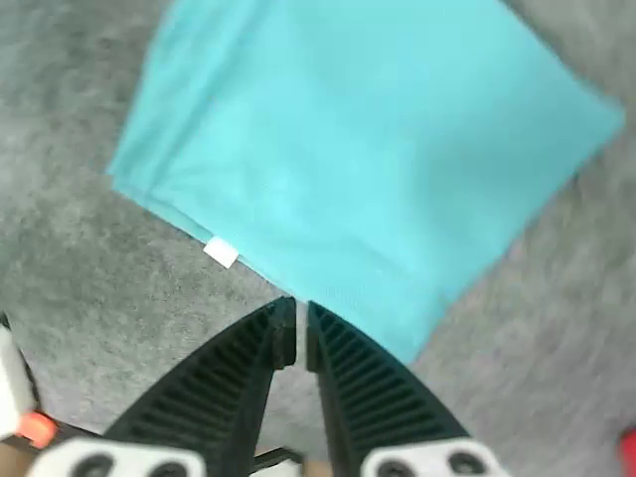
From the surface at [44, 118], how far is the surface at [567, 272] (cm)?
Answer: 25.7 cm
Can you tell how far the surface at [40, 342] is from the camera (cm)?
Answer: 24.2 cm
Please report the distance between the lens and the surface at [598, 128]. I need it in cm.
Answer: 19.9 cm
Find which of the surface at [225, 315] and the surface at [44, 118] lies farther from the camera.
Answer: the surface at [225, 315]
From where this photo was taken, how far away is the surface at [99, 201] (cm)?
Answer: 21.3 cm
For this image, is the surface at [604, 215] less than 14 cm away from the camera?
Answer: no
